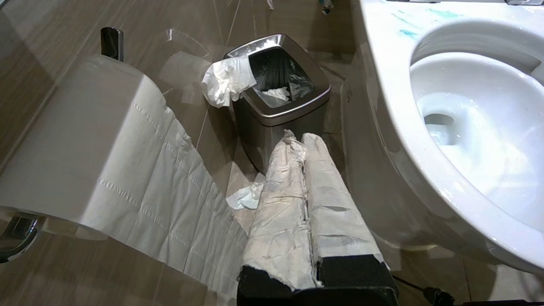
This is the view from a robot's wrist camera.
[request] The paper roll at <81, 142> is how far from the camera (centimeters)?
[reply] 15.6 cm.
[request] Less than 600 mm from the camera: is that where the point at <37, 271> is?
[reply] Yes
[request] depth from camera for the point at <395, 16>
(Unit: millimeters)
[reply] Around 529 mm.
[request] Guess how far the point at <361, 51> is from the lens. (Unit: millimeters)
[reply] That's 536 mm.
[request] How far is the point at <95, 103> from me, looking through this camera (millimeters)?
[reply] It's roughly 169 mm from the lens.
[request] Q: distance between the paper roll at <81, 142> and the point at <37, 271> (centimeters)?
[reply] Just about 14.1 cm.
